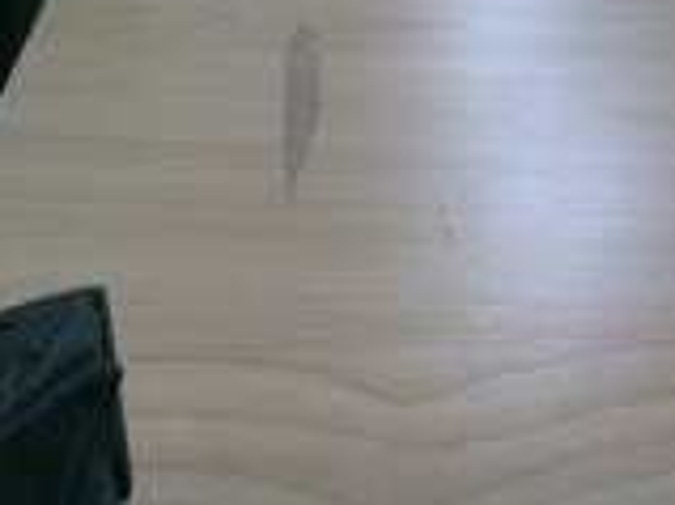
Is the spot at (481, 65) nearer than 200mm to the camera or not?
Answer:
No.
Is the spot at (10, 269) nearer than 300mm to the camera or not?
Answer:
Yes.
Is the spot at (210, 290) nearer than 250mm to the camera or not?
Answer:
Yes.
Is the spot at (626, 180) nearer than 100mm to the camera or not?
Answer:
No.
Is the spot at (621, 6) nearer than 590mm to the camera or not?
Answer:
Yes.
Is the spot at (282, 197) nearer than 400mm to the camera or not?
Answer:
Yes.
